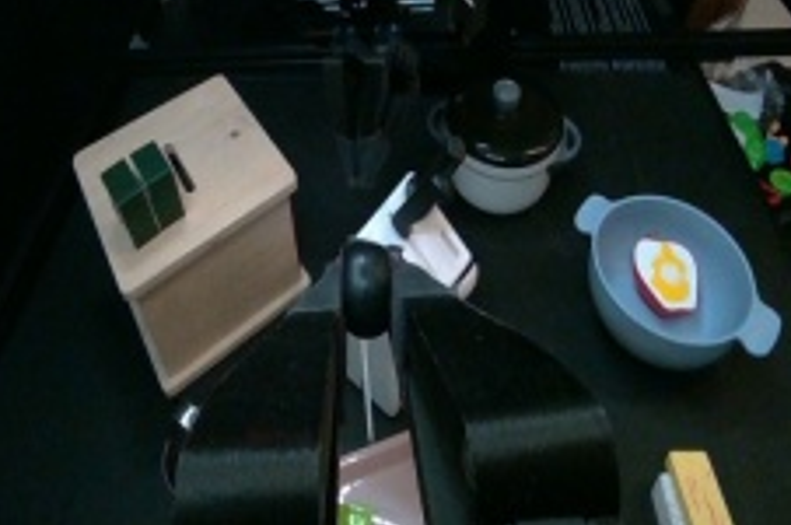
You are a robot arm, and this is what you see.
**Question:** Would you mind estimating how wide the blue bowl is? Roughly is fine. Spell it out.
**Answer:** one hundred twenty-one millimetres

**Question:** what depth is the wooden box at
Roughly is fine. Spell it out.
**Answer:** four hundred sixteen millimetres

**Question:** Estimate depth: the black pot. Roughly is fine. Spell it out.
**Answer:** five hundred millimetres

